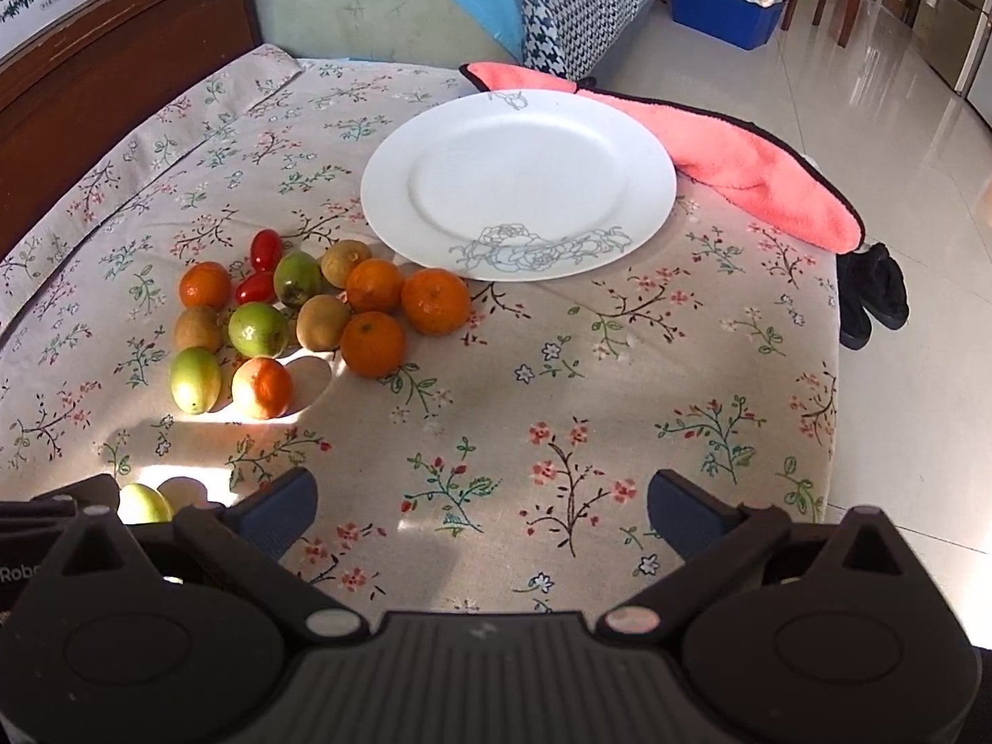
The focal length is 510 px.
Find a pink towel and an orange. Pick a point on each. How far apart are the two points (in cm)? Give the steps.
Pink towel: at (729, 155), depth: about 30.3 cm
Orange: at (373, 340), depth: about 22.8 cm
Offset in the image plane: about 25.7 cm
Depth offset = 30.3 - 22.8 = 7.5 cm
Total distance = sqrt(offset in the image plane^2 + depth offset^2) = sqrt(25.7^2 + 7.5^2) = 26.8 cm
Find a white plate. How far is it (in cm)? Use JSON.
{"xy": [532, 183], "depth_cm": 31.7}
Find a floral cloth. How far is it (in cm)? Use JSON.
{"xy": [487, 475], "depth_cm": 21.5}
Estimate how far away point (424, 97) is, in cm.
42.5
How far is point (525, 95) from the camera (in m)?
0.360
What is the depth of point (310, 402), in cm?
23.5
